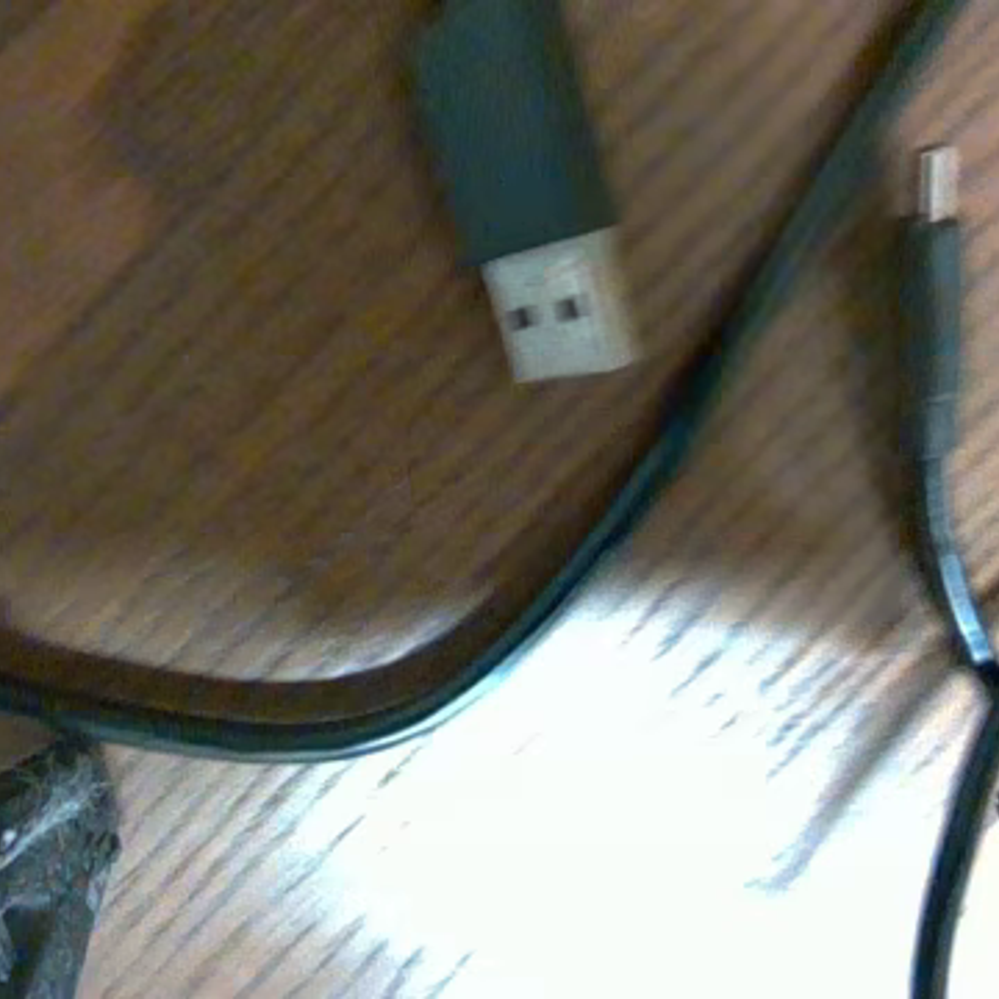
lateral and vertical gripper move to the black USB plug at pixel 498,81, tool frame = left 0.3 cm, up 7.1 cm
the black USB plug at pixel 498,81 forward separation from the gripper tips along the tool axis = 1.7 cm
